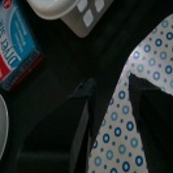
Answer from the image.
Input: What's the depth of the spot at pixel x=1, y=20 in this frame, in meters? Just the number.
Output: 0.394
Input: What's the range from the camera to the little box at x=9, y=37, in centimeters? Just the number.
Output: 37.5
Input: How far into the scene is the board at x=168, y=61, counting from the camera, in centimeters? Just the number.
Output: 25.1
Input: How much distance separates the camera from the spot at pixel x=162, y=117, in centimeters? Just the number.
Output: 8.9
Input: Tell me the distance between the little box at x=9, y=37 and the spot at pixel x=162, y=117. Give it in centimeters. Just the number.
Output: 34.2
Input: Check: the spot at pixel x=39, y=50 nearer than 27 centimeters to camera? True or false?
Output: false
